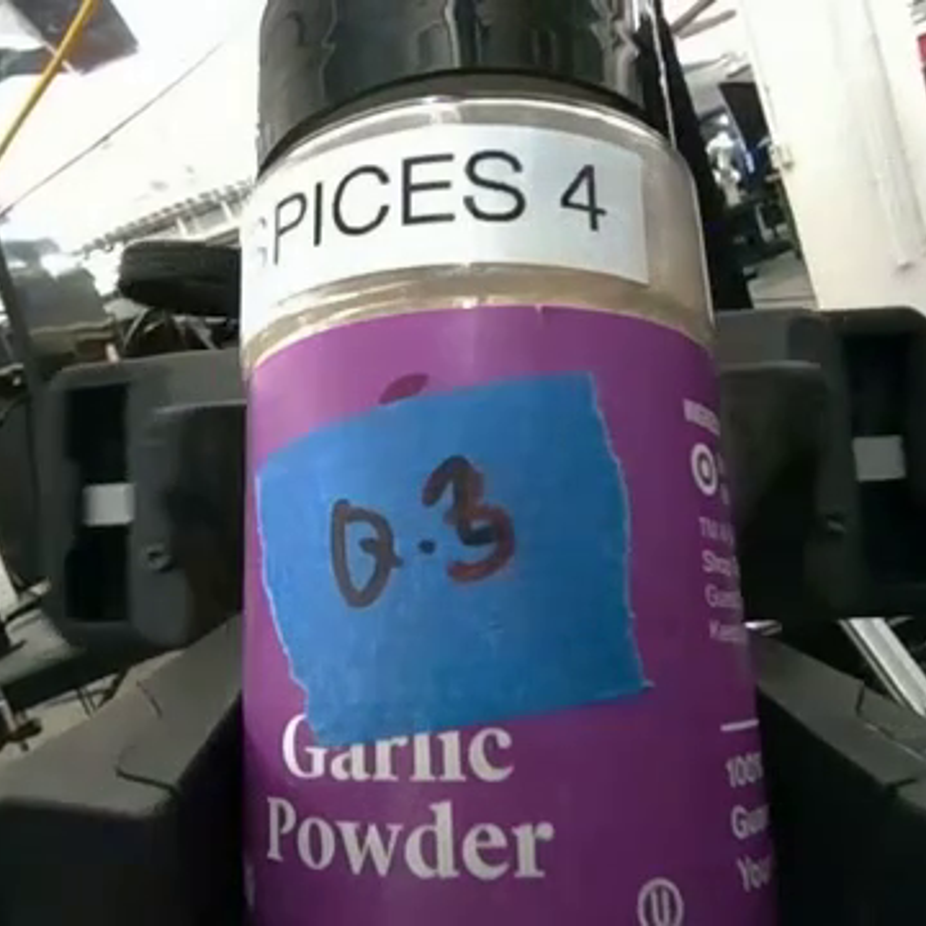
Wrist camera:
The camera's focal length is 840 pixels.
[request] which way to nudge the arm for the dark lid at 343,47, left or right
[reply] left
